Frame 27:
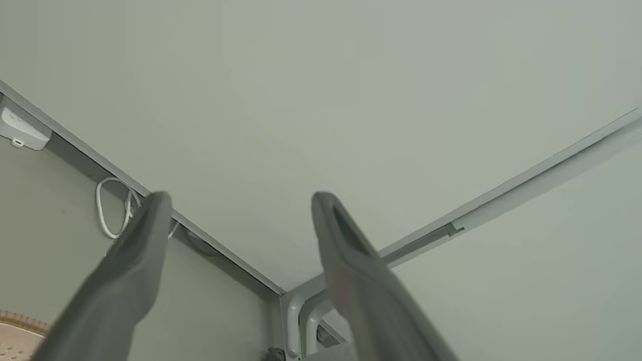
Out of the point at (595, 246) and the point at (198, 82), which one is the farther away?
The point at (595, 246), it's more distant.
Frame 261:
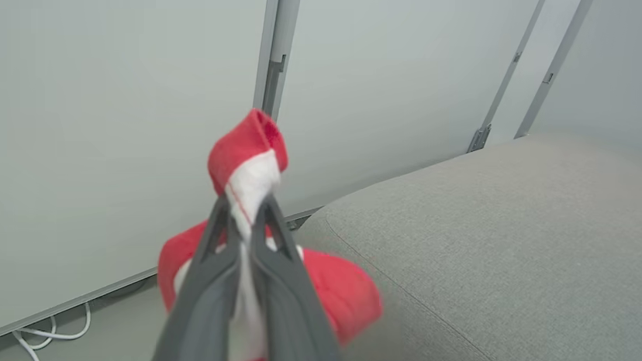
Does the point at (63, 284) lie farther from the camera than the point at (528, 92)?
no
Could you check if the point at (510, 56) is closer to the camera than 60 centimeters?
no
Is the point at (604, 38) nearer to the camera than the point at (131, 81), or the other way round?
It's the point at (131, 81).
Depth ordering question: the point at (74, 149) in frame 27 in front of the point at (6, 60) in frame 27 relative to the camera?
no
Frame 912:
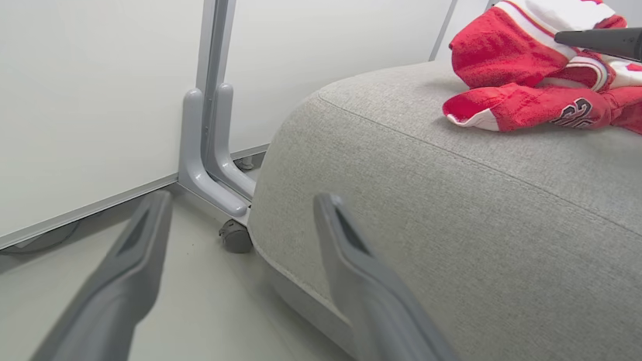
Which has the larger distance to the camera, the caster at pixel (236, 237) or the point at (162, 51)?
I think the caster at pixel (236, 237).
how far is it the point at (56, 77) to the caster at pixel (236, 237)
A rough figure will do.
38 centimeters or so.
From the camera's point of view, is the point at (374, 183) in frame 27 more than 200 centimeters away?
no
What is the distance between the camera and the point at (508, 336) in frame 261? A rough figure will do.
The depth is 44 centimeters.
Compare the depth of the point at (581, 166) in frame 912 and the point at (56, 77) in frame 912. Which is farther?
The point at (56, 77) in frame 912 is further.
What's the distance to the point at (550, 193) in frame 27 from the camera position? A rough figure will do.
85 centimeters, roughly.
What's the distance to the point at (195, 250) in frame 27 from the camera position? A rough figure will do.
Depth: 88 centimeters.
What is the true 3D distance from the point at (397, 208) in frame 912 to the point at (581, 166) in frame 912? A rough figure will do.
About 15 centimeters apart.
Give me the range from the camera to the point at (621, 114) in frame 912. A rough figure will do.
That's 44 centimeters.
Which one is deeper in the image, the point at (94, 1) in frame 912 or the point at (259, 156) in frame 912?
Looks like the point at (259, 156) in frame 912.
